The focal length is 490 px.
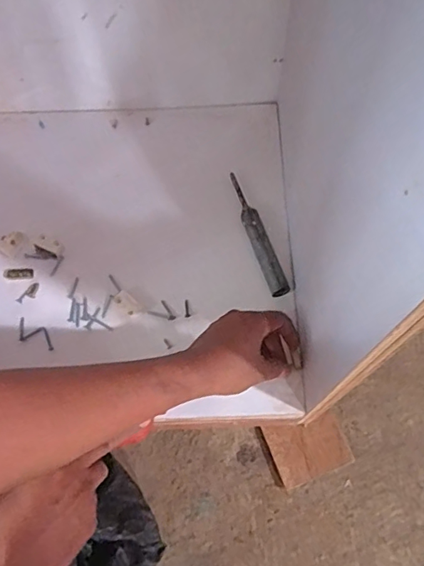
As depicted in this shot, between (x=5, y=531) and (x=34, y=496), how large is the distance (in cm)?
3.5

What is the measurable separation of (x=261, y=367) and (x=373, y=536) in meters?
0.299

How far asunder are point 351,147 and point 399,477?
1.490ft

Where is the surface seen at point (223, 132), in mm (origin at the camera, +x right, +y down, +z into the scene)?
(17, -224, 743)

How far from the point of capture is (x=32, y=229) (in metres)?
0.675

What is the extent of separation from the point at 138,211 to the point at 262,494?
1.375 feet

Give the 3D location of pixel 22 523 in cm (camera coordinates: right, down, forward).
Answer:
(-16.3, 20.8, 42.2)

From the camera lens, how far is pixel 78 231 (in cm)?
67.2

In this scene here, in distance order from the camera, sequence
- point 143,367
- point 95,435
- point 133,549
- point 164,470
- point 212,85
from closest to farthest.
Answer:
point 95,435 < point 143,367 < point 133,549 < point 164,470 < point 212,85

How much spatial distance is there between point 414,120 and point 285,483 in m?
0.503

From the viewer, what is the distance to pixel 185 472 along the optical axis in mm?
656

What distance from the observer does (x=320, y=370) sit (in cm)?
58.8

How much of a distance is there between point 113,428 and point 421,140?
0.516 meters

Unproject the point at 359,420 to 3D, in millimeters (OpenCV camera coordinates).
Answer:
(207, 193, 679)

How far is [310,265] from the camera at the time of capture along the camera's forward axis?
650 mm

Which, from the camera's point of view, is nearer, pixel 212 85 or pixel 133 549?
pixel 133 549

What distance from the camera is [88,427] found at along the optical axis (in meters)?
0.392

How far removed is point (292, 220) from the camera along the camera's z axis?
0.689 metres

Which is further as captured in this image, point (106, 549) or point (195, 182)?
point (195, 182)

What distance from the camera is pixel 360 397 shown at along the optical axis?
27.12 inches

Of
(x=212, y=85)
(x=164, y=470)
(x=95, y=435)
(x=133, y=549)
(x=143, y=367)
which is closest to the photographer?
(x=95, y=435)

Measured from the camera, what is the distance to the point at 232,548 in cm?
62.4

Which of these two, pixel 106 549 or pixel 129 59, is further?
pixel 129 59
